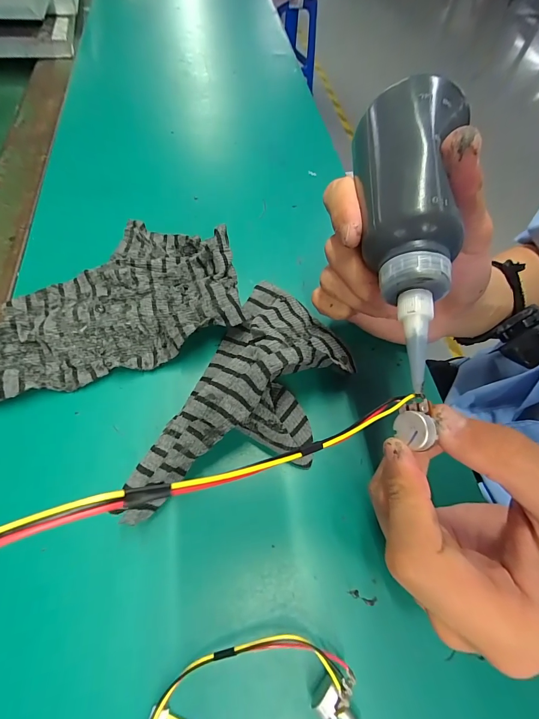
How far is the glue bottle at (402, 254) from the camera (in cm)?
15.1
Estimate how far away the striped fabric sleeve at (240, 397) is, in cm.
19.4
